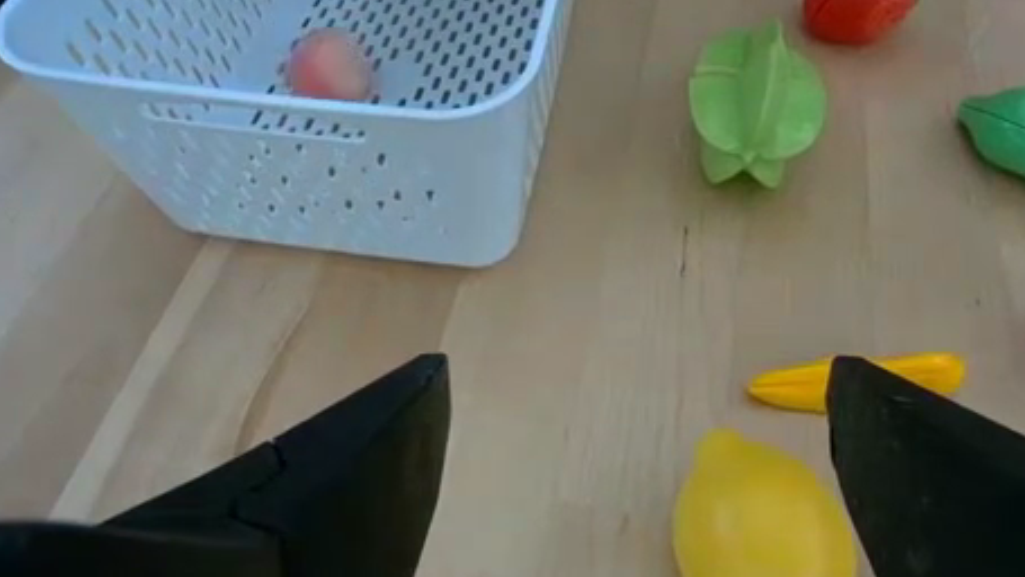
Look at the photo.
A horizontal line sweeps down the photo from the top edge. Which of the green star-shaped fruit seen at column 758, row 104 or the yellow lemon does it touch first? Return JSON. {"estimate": "the green star-shaped fruit"}
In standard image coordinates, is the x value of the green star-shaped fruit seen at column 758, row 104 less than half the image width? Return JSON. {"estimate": "no"}
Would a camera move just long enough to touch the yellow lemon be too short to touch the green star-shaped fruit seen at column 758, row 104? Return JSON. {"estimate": "yes"}
